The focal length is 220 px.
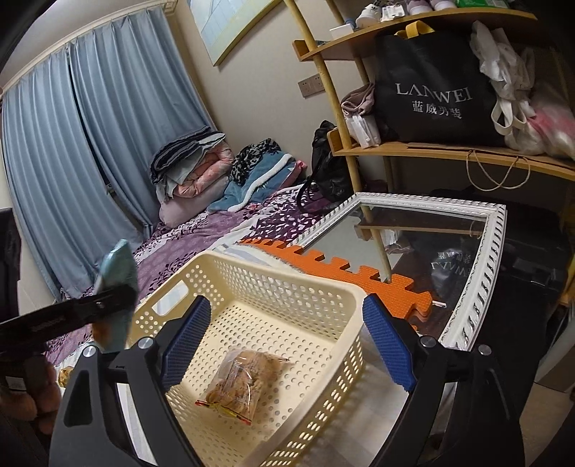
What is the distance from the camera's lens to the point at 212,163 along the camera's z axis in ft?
4.43

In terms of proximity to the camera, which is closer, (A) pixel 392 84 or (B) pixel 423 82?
(B) pixel 423 82

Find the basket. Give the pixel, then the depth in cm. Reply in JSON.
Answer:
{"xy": [323, 287], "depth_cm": 18.9}

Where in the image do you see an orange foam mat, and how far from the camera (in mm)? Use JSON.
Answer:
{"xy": [359, 273], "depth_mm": 325}

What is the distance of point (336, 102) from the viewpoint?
523mm

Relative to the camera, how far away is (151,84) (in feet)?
3.97

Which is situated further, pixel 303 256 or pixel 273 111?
pixel 273 111

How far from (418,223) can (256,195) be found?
904mm

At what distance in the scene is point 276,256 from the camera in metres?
0.45

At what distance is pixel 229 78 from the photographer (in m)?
1.21

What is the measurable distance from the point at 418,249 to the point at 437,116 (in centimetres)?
29.7

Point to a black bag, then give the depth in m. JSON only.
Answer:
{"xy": [431, 97], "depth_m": 0.320}

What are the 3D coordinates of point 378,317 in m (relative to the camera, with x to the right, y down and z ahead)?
(0.044, 0.039, 0.095)

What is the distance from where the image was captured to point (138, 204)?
53.42 inches

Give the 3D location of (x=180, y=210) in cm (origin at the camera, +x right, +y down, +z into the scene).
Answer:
(-69.8, -17.3, 132.5)

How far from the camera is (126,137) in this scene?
4.054 feet

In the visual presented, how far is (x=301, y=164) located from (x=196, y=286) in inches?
40.47

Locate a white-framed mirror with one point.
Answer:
(431,252)

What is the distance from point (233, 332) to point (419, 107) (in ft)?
1.87

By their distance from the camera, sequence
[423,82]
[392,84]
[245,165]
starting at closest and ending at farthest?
[423,82] → [392,84] → [245,165]

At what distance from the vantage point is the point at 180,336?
0.08 metres
